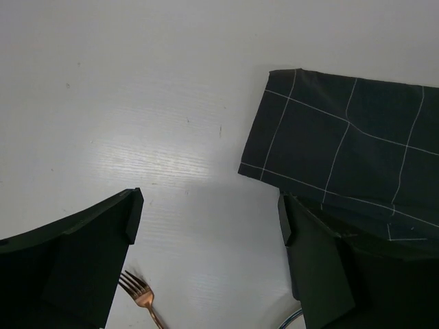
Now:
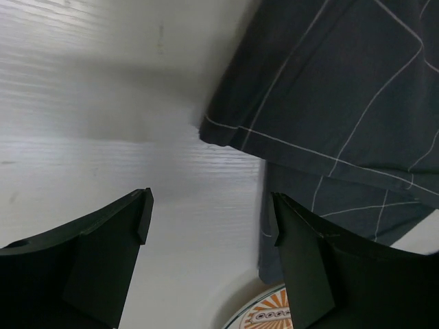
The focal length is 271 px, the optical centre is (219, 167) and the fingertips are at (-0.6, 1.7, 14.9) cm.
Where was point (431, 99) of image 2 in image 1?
[378, 152]
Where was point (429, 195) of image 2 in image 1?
[413, 220]
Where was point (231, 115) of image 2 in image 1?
[252, 159]
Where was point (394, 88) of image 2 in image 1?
[346, 146]
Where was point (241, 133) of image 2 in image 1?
[259, 170]
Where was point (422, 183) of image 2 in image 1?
[403, 211]
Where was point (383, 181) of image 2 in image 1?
[367, 208]
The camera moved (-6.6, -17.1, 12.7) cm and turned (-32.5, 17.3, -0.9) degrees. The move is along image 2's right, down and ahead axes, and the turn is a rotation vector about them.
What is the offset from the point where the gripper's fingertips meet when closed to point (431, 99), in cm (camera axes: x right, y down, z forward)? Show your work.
In image 1: (378, 152)
Lens distortion: small
With the camera's turn undone = (378, 152) rotated by (32.5, -17.3, 0.9) degrees = (302, -11)
Shift in x = 302 − 431 = -129 px
Pixels from centre = 302 − 219 = 83 px
Depth = (focal length × move right − pixels from centre × move ahead) ÷ shift = (271 × (-6.6) − 83 × 12.7) ÷ (-129) = (-1788.6 − 1054.1) ÷ (-129) = -2842.7 ÷ (-129) = 22.0 cm
Right of the camera ≈ 17.5 cm
Down from the camera ≈ -5.6 cm
Offset = (right, down, depth) − fingertips = (17.5, -5.6, 22.0) − (-0.6, 1.7, 14.9) = (18.1, -7.3, 7.1) cm
Between the fingers? no
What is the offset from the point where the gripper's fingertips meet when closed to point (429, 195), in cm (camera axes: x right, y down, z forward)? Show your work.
In image 1: (413, 220)
Lens distortion: small
With the camera's turn undone = (413, 220) rotated by (32.5, -17.3, 0.9) degrees = (314, 66)
Shift in y = 66 − 195 = -129 px
Pixels from centre = 66 − 167 = -101 px
Depth = (focal length × move down − pixels from centre × move ahead) ÷ shift = (271 × (-17.1) − (-101) × 12.7) ÷ (-129) = (-4634.1 − (-1282.7)) ÷ (-129) = -3351.4 ÷ (-129) = 26.0 cm
Right of the camera ≈ 20.4 cm
Down from the camera ≈ 2.8 cm
Offset = (right, down, depth) − fingertips = (20.4, 2.8, 26.0) − (-0.6, 1.7, 14.9) = (21.0, 1.1, 11.1) cm
Between the fingers? no
